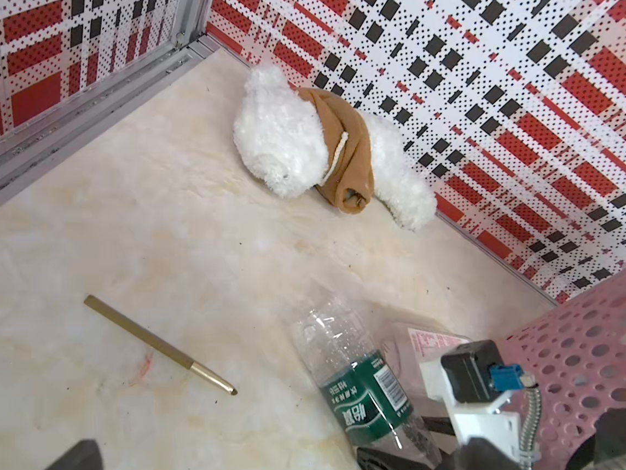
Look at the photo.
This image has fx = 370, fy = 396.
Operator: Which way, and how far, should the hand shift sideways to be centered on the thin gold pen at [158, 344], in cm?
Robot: left: 10.0
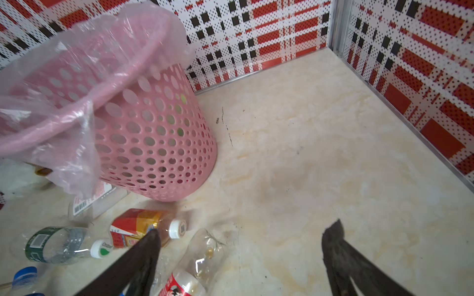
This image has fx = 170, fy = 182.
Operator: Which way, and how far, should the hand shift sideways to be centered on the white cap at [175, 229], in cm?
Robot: left: 11.4
